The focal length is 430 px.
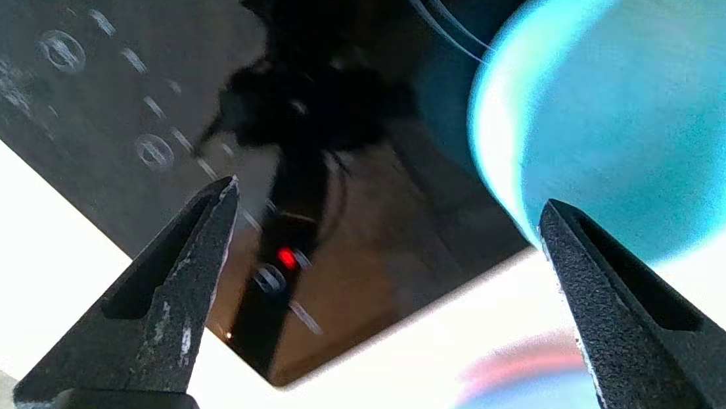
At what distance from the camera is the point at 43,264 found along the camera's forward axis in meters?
0.186

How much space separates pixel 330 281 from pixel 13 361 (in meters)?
0.166

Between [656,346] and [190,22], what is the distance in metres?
0.166

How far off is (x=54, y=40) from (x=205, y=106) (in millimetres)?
55

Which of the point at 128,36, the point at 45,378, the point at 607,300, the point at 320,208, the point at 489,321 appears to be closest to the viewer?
the point at 45,378

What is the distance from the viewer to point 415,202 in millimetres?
208

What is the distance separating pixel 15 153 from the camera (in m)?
0.162

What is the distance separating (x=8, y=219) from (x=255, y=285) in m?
0.109

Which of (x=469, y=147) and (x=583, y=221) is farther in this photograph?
(x=469, y=147)

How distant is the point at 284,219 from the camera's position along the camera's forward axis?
196mm

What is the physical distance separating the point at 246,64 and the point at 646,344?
0.152 m

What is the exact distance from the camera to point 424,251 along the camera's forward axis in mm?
221

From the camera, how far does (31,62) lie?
15.0cm

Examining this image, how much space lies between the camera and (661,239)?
0.563ft

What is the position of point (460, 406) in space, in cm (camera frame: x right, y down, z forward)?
(6.5, 13.6, 28.3)

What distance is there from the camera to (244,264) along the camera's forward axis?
0.202m

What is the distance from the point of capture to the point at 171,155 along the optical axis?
0.569ft

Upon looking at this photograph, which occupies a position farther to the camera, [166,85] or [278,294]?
[278,294]

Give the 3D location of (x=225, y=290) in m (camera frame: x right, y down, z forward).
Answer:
(-0.068, 0.042, 0.206)

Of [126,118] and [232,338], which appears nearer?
[126,118]

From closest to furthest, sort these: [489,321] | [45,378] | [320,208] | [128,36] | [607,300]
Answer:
[45,378]
[607,300]
[128,36]
[320,208]
[489,321]

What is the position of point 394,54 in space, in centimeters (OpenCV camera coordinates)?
(1.2, -6.0, 17.2)
